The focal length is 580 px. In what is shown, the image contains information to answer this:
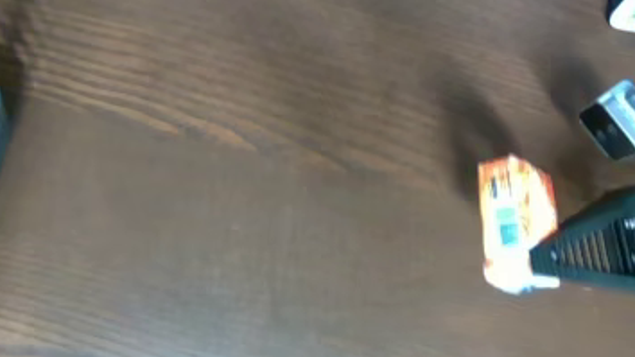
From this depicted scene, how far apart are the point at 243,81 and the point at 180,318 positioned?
0.20m

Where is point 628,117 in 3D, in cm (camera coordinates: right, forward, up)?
(18.7, 34.7, 3.6)

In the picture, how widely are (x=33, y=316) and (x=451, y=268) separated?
324 millimetres

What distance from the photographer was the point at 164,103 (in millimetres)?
472

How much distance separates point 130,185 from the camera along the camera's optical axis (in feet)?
1.50

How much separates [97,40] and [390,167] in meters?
0.26

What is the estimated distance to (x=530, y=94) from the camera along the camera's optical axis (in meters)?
0.50

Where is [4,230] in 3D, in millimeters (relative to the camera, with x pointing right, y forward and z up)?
(-237, 441, -40)

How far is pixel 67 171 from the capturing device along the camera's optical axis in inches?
17.87

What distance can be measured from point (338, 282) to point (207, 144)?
0.15m

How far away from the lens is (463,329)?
45.7 cm

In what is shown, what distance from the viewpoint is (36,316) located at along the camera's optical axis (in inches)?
16.96

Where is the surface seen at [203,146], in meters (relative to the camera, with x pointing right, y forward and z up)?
(-0.091, 0.468, 0.025)

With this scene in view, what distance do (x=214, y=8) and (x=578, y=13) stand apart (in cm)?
32.1

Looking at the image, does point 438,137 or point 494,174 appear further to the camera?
point 438,137

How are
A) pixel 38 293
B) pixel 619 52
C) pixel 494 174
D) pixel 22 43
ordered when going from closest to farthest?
pixel 494 174 → pixel 38 293 → pixel 22 43 → pixel 619 52

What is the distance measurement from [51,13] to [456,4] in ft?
1.11

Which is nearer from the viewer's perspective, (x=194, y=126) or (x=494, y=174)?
(x=494, y=174)

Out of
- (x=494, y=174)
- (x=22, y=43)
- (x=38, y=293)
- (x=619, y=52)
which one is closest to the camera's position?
(x=494, y=174)

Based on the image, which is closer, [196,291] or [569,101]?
[196,291]

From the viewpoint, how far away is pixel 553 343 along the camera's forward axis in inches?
18.17

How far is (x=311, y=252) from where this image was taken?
45.9cm

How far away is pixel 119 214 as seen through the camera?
45.1 cm
